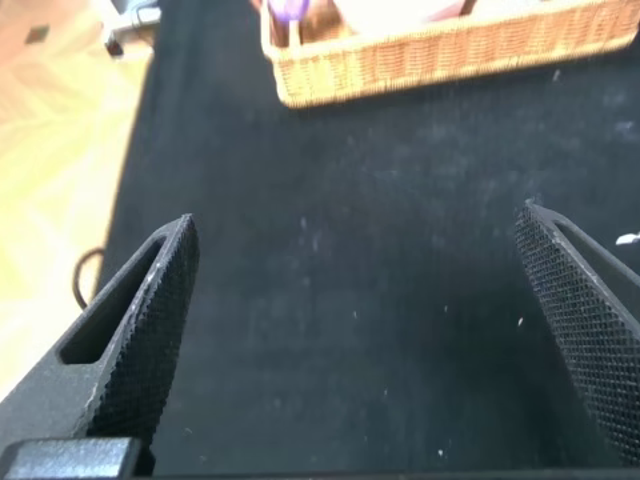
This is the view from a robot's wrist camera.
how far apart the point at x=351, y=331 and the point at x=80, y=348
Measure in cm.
28.6 cm
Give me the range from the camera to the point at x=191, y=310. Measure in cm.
38.7 cm
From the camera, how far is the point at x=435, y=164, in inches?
16.5 in
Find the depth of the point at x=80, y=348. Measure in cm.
7.9 cm
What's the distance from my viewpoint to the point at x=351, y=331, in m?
0.352 m
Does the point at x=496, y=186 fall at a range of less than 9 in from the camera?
nope
